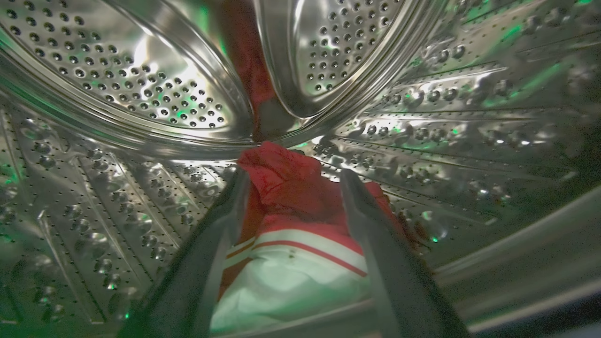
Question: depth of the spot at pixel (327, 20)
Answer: About 28.6 cm.

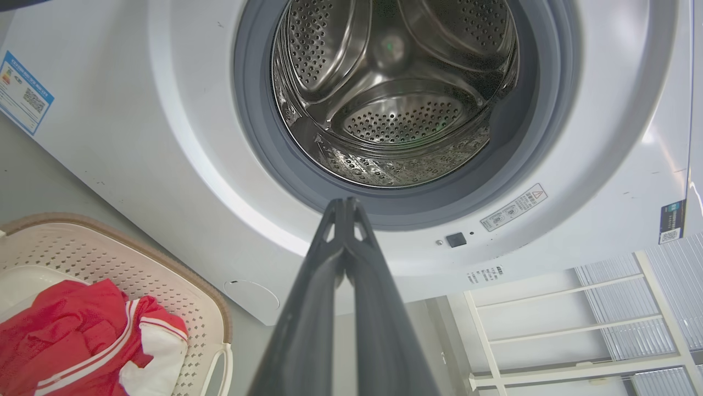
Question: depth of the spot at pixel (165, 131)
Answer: About 32.1 cm.

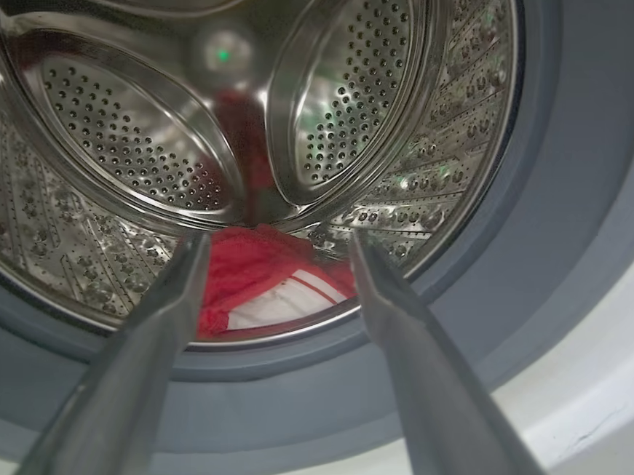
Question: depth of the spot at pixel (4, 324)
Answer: About 18.9 cm.

